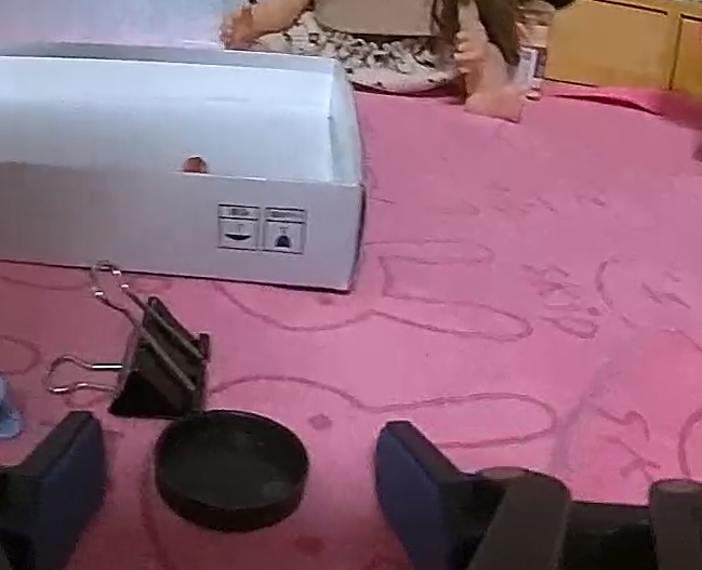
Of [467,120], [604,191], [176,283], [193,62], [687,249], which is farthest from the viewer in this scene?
[467,120]

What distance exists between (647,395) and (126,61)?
0.344m

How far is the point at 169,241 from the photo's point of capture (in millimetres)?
247

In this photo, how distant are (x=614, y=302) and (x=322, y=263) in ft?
0.352

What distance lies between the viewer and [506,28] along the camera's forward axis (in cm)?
53.6

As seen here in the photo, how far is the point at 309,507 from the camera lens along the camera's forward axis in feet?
0.555

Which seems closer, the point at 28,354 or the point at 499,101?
the point at 28,354

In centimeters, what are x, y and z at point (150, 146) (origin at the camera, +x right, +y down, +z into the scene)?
(-9.3, -6.4, 36.4)

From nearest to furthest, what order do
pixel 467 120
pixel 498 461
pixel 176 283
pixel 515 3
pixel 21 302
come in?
pixel 498 461
pixel 21 302
pixel 176 283
pixel 467 120
pixel 515 3

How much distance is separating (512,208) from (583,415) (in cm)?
16.4

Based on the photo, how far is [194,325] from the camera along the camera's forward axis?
0.754ft

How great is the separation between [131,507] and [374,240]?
6.63 inches

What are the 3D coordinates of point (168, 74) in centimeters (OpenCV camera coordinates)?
(-10.3, -12.1, 44.2)

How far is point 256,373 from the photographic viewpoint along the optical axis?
214mm

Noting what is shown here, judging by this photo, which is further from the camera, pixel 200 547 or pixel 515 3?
pixel 515 3

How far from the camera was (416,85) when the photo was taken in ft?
1.758

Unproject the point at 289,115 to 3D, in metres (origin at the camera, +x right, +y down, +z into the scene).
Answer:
(-0.033, -0.093, 0.437)

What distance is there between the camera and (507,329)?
0.830ft

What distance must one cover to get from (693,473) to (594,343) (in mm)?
67

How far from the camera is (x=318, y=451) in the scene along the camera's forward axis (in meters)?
0.188

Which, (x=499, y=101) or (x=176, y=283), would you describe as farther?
(x=499, y=101)

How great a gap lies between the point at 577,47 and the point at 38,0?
0.418 metres

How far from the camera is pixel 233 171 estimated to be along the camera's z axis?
13.64 inches
